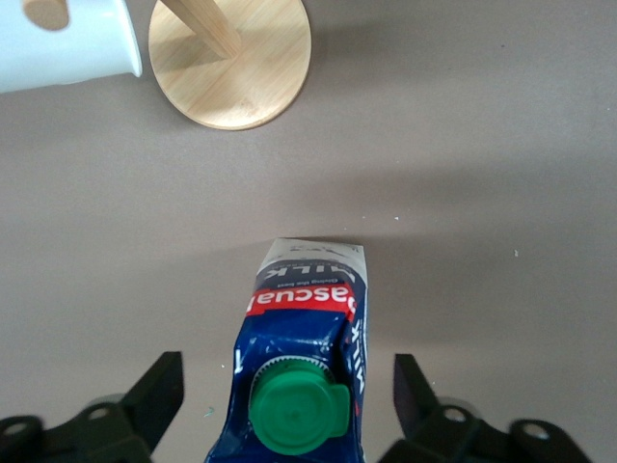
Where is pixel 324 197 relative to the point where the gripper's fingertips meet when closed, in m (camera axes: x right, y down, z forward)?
(0.021, -0.094, 0.147)

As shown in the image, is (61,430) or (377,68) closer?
(61,430)

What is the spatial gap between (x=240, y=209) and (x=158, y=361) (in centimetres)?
19.0

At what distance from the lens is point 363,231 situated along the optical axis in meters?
0.315

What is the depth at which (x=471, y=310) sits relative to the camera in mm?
322

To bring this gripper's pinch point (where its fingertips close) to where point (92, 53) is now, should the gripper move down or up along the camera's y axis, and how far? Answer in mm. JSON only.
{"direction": "up", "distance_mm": 144}

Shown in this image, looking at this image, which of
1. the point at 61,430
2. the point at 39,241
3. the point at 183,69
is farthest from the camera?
the point at 39,241

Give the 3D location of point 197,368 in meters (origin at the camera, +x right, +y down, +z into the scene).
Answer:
(-0.107, 0.125, 0.349)

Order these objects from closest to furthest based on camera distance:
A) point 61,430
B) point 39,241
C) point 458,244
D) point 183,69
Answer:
point 61,430
point 183,69
point 458,244
point 39,241

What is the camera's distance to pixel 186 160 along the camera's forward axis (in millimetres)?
312

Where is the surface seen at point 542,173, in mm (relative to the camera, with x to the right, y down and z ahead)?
(185, -50, 297)

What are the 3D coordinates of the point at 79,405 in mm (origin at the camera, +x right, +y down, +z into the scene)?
(-229, 168, 365)

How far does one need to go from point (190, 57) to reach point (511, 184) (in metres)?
0.272

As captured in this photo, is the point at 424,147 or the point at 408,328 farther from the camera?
the point at 408,328

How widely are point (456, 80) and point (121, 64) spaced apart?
234mm

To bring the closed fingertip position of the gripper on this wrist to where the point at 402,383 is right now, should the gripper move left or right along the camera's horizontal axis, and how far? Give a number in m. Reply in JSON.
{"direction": "right", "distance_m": 0.044}

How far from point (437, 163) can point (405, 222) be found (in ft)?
0.176

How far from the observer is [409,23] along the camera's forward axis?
11.10 inches

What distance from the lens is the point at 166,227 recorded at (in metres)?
0.324

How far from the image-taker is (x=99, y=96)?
12.05 inches

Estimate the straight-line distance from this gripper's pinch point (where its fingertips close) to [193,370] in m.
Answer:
0.221

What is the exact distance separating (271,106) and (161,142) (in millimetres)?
99

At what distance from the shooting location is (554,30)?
27.7 centimetres

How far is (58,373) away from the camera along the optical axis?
1.179 feet

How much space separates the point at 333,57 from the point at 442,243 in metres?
0.174

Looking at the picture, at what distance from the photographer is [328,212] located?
314 millimetres

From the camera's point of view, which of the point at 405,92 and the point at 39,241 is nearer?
the point at 405,92
